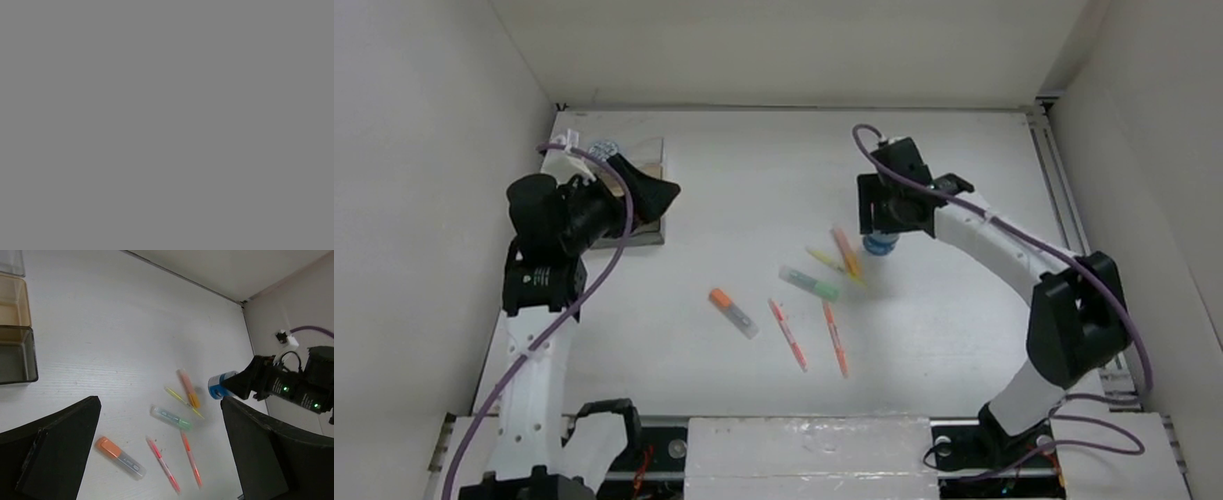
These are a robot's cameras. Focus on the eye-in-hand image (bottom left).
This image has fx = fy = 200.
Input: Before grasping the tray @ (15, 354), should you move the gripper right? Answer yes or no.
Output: no
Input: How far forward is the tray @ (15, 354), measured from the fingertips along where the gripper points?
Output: about 152 mm
